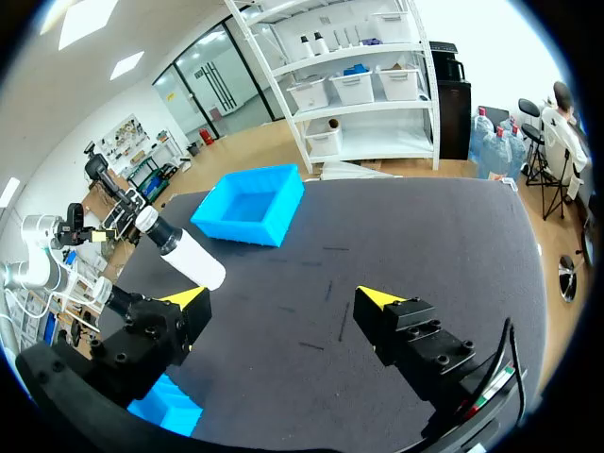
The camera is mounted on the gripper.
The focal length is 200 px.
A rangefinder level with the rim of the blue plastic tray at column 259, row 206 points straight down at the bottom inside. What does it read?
6.7 cm
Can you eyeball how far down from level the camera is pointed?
45 deg
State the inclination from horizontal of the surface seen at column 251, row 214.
1 deg
